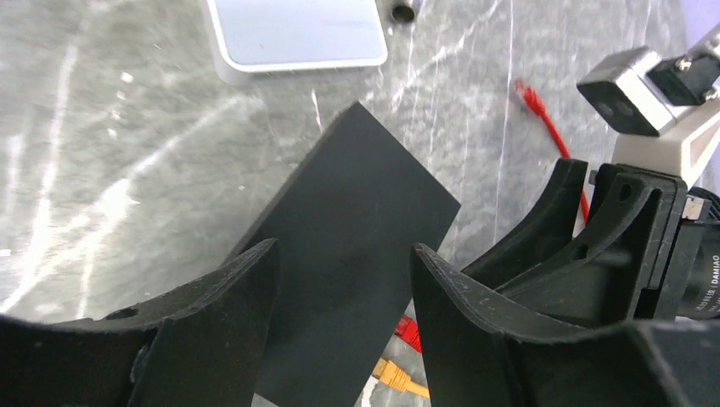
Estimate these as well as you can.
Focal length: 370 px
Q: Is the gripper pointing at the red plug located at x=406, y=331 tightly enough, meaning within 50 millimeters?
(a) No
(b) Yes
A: a
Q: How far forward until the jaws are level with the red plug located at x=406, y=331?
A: 0.7 centimeters
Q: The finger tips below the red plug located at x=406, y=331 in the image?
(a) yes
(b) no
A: b
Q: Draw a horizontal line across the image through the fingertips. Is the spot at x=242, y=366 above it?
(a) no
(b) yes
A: a
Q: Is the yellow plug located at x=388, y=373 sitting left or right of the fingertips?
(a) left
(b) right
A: b
